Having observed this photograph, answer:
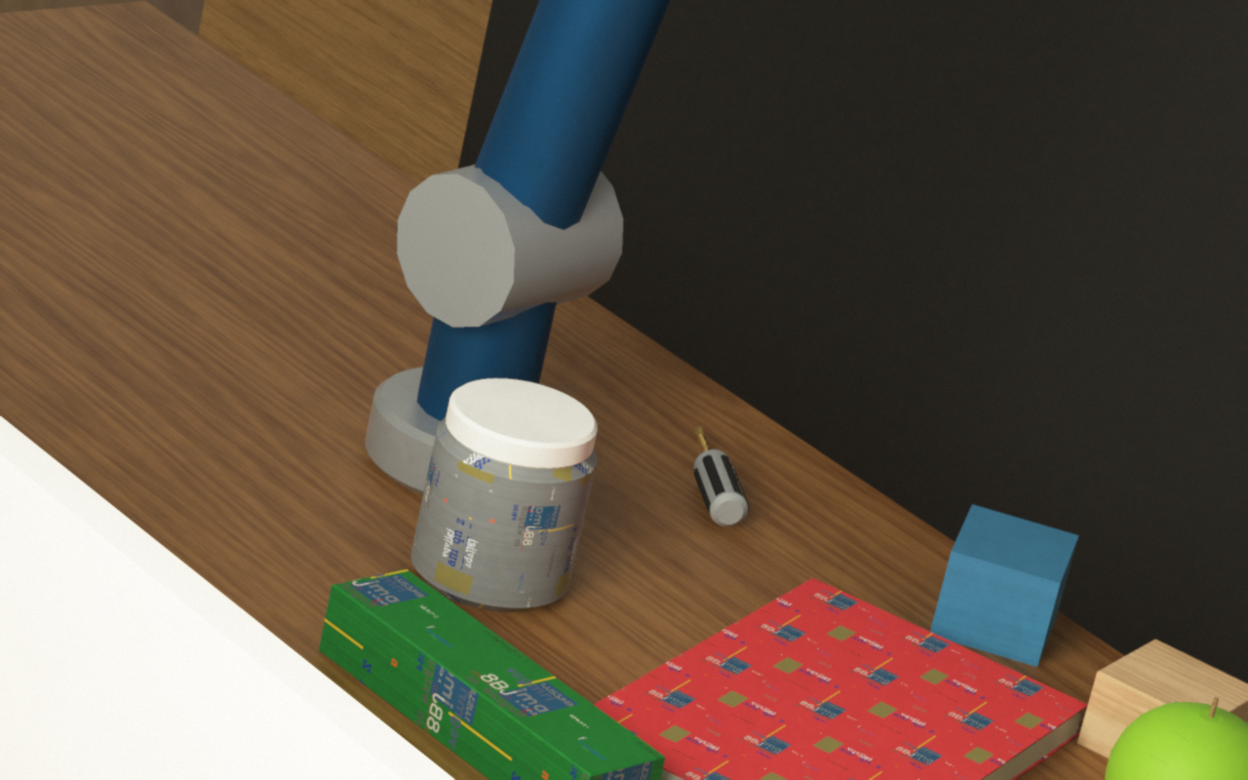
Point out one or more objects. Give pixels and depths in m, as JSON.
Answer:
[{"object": "jar", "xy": [505, 495], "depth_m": 2.341}, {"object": "box", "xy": [474, 686], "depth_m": 2.213}]

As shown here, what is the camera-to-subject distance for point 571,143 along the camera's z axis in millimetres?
2406

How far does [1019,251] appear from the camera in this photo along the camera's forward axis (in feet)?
9.65

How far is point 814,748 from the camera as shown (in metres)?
2.27

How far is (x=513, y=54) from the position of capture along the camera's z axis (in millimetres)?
3290

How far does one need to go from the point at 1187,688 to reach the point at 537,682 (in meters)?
0.35

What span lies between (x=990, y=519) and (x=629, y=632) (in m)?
0.22

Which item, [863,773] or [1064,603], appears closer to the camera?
[863,773]

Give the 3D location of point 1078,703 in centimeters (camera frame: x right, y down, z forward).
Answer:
(23.3, 16.0, 237.5)

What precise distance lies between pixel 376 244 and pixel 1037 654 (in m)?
0.55

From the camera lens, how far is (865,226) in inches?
119.79

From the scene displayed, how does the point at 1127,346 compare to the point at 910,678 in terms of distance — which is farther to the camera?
the point at 1127,346

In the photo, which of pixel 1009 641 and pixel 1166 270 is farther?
pixel 1166 270

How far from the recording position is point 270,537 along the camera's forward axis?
239.8cm

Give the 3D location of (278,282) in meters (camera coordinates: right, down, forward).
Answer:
(-0.201, -0.063, 2.699)

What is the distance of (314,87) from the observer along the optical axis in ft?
16.67

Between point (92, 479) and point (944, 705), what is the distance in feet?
1.51

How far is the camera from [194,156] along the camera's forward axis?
284.7 cm
